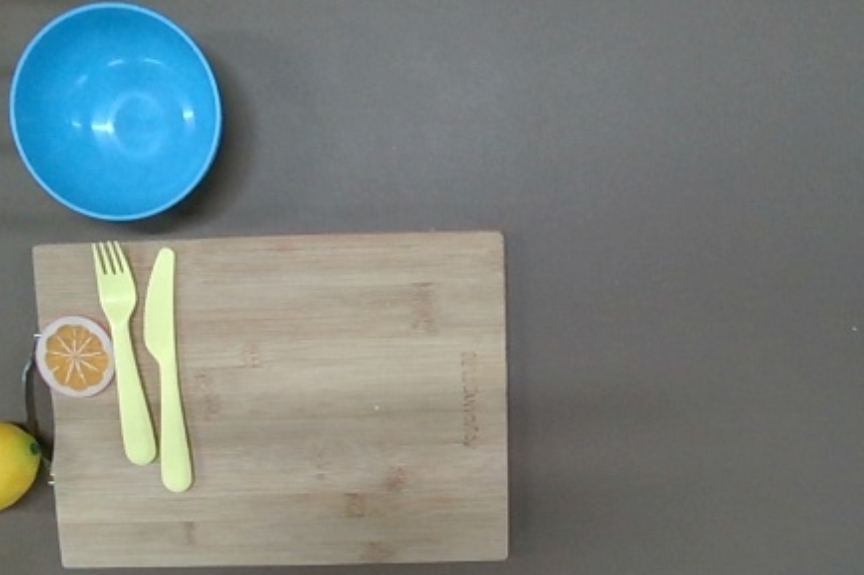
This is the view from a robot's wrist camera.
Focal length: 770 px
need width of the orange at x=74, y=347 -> 5.4 centimetres
